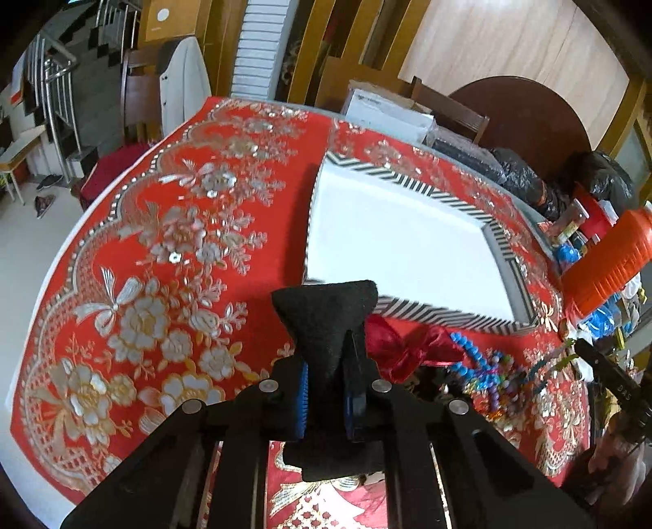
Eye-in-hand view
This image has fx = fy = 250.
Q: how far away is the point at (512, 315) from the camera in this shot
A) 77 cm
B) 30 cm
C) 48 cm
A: B) 30 cm
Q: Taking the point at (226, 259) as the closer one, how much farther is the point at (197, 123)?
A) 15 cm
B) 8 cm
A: A) 15 cm
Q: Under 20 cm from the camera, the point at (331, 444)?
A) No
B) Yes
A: B) Yes
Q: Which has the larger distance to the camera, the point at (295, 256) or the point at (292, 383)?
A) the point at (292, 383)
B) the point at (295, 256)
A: B) the point at (295, 256)
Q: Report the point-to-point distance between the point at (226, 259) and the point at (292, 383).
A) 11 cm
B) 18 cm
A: B) 18 cm
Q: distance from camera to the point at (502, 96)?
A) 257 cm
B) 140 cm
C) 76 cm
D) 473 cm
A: C) 76 cm
